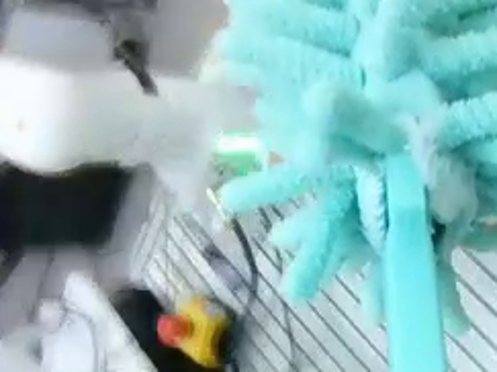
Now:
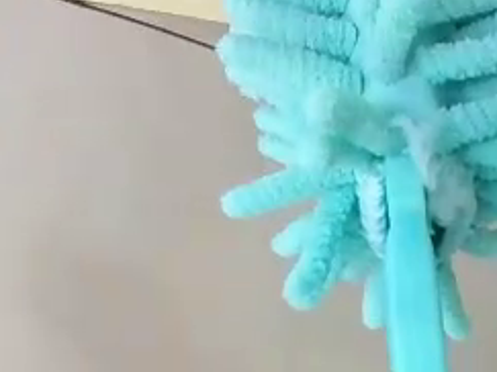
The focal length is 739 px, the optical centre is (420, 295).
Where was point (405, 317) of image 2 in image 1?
moved
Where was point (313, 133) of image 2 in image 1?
moved
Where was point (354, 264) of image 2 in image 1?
moved
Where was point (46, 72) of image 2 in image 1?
out of view
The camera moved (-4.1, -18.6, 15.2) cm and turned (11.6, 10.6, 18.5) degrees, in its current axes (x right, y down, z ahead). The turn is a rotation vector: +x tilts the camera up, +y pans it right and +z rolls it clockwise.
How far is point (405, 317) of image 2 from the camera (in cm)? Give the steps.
Same point in image 1: it moved, so can't triangulate
Depth ≈ 14.1 cm
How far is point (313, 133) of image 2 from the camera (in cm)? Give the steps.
Same point in image 1: it moved, so can't triangulate
Depth ≈ 15.8 cm
